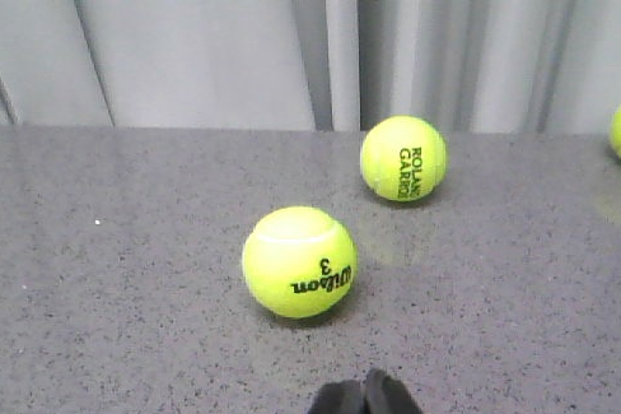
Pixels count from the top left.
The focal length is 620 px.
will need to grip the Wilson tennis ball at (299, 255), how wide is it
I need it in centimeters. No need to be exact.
I'd estimate 6 centimeters.
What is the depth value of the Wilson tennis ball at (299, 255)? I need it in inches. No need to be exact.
Estimated at 14 inches.
